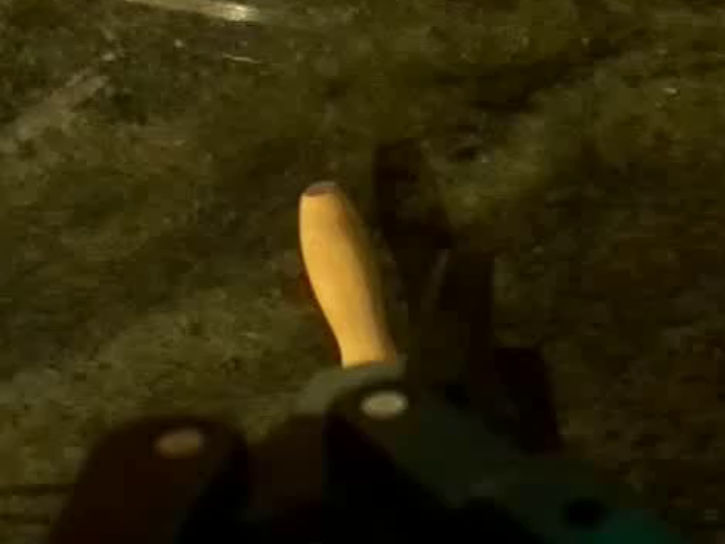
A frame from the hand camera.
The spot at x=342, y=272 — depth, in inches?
15.1
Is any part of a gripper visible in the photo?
Yes, at the bottom.
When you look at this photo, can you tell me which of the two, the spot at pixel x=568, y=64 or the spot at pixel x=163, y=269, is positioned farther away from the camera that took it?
spot at pixel x=163, y=269
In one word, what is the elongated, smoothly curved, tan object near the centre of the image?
Handle
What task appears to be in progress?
Grasping a tan, elongated object
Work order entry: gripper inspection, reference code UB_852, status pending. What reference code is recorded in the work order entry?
UB_852
